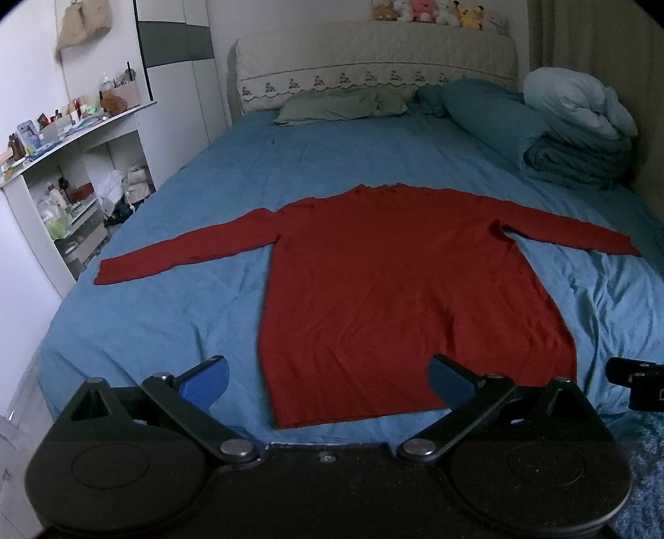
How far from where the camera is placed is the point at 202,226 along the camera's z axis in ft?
2.24

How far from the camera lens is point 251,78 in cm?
163.3

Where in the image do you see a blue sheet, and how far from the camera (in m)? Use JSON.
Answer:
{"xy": [174, 315], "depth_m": 0.464}

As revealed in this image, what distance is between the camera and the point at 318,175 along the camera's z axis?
2.777 feet

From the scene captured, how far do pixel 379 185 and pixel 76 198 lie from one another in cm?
133.7

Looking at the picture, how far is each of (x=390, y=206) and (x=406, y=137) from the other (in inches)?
23.50

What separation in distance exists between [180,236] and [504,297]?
2.171 ft

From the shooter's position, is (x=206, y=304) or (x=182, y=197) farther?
(x=182, y=197)

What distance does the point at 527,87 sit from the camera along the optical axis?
0.78 m

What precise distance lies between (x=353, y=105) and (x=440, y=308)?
1.35m

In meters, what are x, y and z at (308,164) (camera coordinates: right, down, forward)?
(-0.058, -0.383, 0.925)

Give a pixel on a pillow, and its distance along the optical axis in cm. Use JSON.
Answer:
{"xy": [340, 106], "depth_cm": 138.8}

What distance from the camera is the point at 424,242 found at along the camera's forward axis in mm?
548

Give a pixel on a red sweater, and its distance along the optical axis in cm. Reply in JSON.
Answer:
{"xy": [399, 282], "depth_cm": 47.4}

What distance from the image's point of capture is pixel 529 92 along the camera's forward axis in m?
0.77

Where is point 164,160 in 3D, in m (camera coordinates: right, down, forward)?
(-0.742, -0.569, 1.186)

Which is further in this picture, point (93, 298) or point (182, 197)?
point (182, 197)

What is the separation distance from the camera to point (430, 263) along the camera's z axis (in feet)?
1.64

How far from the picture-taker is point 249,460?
2.21 inches
